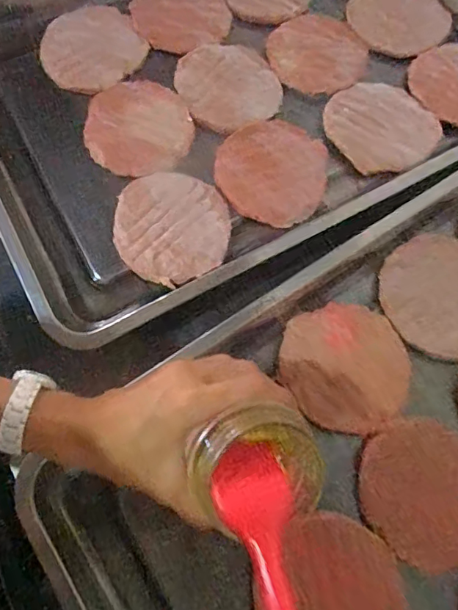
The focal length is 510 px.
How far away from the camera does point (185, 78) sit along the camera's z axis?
20.92 inches

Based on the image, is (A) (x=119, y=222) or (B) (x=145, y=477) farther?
(A) (x=119, y=222)

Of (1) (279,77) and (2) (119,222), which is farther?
(1) (279,77)

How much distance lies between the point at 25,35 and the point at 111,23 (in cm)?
9.6

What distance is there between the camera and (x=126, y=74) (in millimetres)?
523

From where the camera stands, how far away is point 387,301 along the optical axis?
0.49 meters

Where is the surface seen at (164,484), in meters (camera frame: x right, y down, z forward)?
(-0.042, 0.109, 0.322)

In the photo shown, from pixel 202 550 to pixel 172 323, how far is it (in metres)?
0.19

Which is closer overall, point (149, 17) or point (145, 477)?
point (145, 477)

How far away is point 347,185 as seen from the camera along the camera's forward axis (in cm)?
53.1

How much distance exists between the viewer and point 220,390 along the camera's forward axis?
1.047ft

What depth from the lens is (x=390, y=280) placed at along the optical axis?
1.623 ft

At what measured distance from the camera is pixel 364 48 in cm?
57.8

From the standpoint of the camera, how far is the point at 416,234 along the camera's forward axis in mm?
515

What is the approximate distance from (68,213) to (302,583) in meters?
0.36

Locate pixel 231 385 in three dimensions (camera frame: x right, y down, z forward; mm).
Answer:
(0, 48, 322)

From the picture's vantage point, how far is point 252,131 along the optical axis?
521 millimetres

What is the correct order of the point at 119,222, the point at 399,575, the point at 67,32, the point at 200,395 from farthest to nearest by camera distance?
the point at 67,32 > the point at 119,222 > the point at 399,575 > the point at 200,395

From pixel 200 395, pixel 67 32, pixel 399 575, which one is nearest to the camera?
pixel 200 395

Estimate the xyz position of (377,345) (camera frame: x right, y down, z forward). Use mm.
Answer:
(125, 32, 468)

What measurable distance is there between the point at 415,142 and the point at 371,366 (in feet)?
0.80

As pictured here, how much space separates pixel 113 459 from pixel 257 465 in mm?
87

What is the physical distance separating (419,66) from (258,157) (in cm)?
22.4
